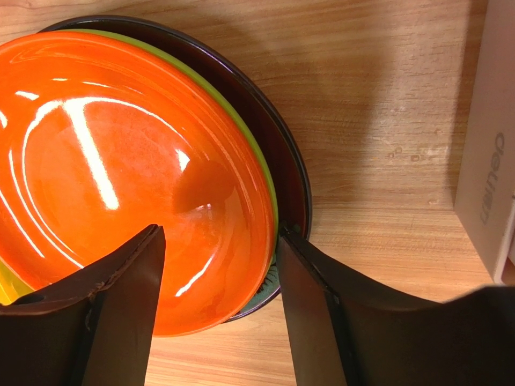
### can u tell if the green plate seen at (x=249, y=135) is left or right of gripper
I'd say right.

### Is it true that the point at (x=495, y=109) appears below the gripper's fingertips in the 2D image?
No.

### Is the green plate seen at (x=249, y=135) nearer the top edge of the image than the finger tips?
Yes.

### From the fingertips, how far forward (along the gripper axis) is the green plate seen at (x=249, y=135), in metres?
0.011 m or so.

